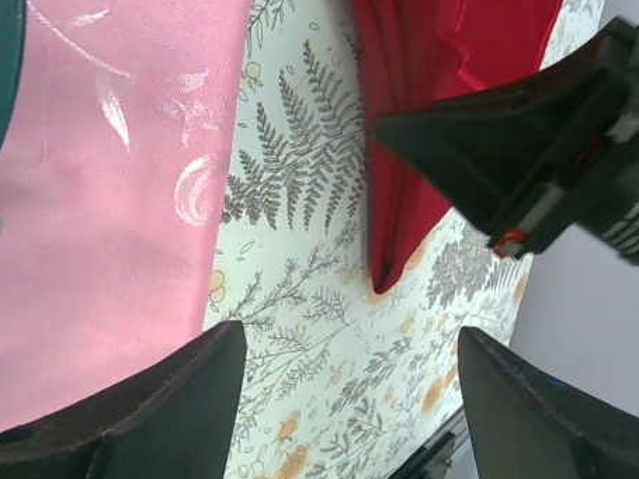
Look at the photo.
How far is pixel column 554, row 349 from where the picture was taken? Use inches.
28.9 in
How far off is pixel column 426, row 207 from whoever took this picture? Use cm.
33.3 cm
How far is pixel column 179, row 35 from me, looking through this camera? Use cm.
19.0 cm
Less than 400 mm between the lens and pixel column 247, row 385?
yes
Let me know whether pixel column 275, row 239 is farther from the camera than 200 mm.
yes
